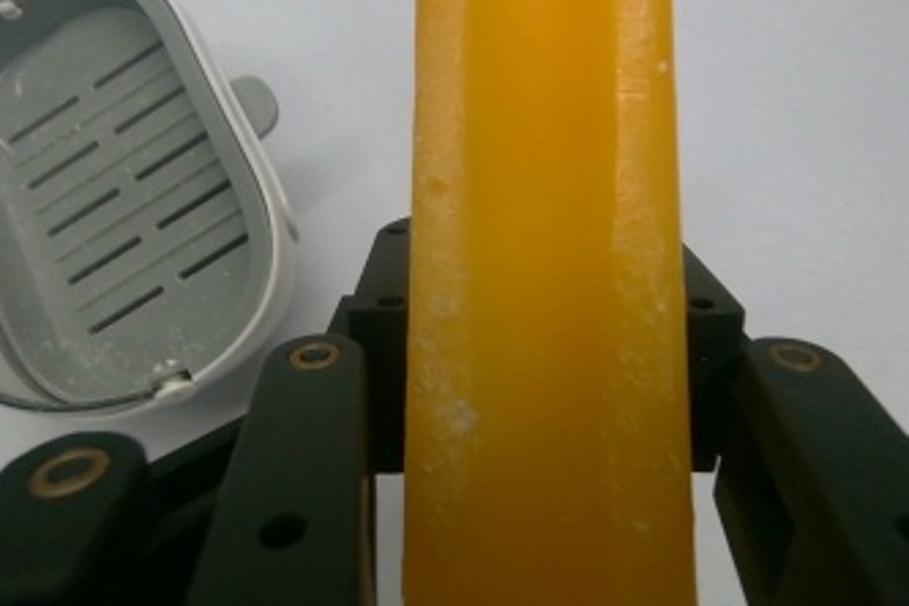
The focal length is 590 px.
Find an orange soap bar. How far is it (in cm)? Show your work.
Position in the image: (547, 279)
Edges: (410, 278), (683, 278)
Apparent span = 683 − 410 = 273 px
True span ≈ 3.4 cm
Depth = focal length × true span ÷ apparent span = 590 × 3.4 ÷ 273 = 7.3 cm
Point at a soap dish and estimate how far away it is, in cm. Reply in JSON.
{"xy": [83, 197], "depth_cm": 17.0}
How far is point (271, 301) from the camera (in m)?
0.149
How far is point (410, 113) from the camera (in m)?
0.223
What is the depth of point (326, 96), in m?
0.217
